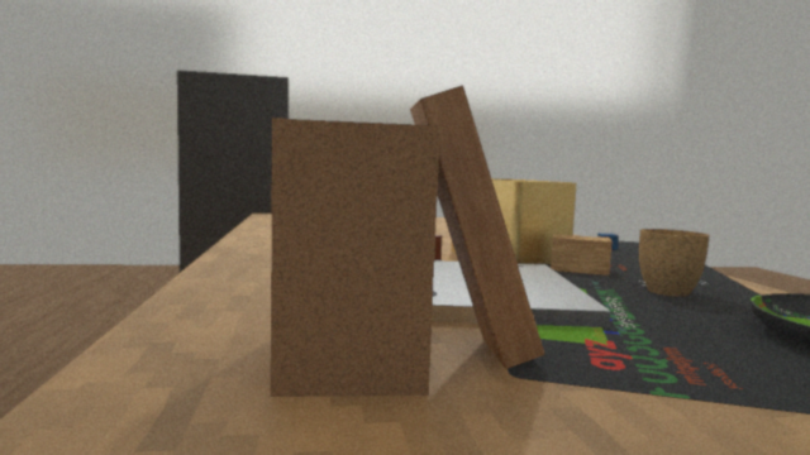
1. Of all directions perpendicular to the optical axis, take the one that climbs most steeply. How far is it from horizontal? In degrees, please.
84
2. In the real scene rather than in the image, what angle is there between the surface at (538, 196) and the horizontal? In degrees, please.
90
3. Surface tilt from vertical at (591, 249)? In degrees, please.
0
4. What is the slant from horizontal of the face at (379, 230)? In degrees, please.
90
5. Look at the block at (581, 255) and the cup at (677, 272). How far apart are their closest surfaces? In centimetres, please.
4.8
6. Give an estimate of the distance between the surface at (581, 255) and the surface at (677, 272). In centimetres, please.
11.5
